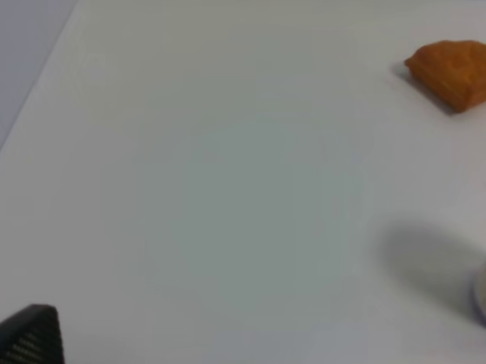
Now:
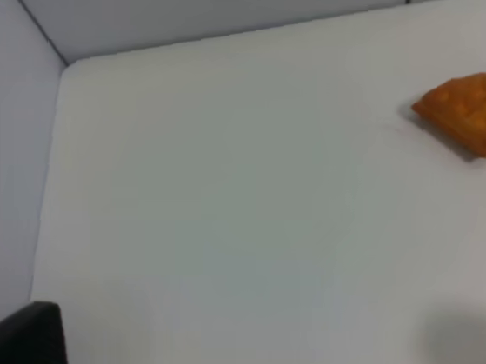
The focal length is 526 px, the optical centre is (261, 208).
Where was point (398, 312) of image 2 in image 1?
[365, 213]
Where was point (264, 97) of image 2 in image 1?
[273, 40]
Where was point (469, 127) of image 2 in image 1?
[455, 78]
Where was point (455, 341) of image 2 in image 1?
[414, 243]
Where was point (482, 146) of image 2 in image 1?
[465, 95]
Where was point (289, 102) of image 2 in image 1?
[295, 47]
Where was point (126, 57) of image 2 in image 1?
out of view
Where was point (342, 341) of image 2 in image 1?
[307, 228]
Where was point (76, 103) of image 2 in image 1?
[97, 17]
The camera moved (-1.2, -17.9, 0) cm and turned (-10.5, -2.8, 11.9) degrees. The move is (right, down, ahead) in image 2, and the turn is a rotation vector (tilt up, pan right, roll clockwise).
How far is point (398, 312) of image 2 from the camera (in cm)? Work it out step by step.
In image 1: (365, 213)
Lens distortion: small
With the camera's turn undone = (365, 213) rotated by (10.5, 2.8, -11.9) degrees = (383, 91)
Disparity in y = 91 - 312 = -221 px
Pixels from centre = 91 - 208 = -117 px
Depth = (focal length * move down - pixels from centre * move ahead) / disparity = (526 * (-17.9) - (-117) * 0) / (-221) = (-9415.4 - 0) / (-221) = -9415.4 / (-221) = 42.6 cm
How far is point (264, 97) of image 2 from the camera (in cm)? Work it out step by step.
In image 1: (273, 40)
Lens distortion: small
With the camera's turn undone = (273, 40) rotated by (10.5, 2.8, -11.9) degrees = (252, -75)
Disparity in y = -75 - 97 = -172 px
Pixels from centre = -75 - 208 = -283 px
Depth = (focal length * move down - pixels from centre * move ahead) / disparity = (526 * (-17.9) - (-283) * 0) / (-172) = (-9415.4 - 0) / (-172) = -9415.4 / (-172) = 54.7 cm
